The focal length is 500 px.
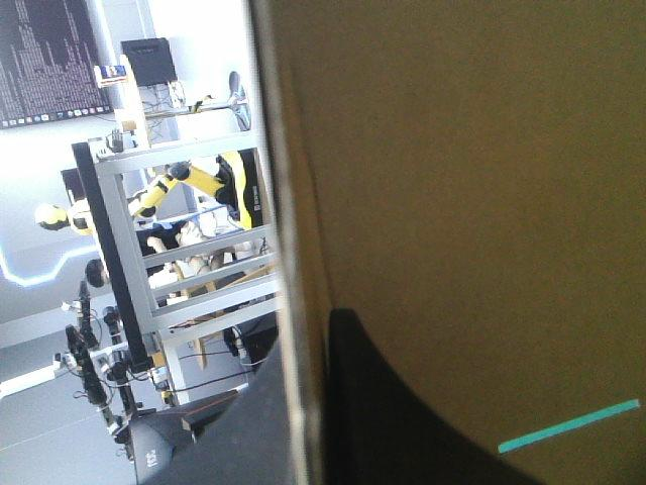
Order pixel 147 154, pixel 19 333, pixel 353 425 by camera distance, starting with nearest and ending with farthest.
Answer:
1. pixel 353 425
2. pixel 147 154
3. pixel 19 333

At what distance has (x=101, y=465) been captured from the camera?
121.48 inches

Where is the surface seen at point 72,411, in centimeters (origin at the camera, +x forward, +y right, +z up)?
(337.3, -165.1, -129.9)

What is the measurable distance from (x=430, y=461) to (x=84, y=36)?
509.3 centimetres

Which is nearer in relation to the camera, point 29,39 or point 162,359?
point 162,359

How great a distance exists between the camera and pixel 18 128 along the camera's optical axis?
4.17 meters

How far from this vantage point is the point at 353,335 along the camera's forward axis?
0.333 feet

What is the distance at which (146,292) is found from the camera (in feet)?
5.49

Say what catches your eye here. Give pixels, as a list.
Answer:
- board (485,202)

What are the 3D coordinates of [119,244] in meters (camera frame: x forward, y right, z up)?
(1.621, -0.645, -0.086)

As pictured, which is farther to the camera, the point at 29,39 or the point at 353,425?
the point at 29,39

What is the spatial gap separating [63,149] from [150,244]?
1.45m

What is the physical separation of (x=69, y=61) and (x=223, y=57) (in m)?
1.49

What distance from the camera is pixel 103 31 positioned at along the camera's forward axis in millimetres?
4495

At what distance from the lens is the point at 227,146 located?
6.047ft

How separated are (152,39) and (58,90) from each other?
94.2 cm

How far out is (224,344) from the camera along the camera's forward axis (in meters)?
2.30

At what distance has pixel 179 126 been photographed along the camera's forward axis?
443.4 cm
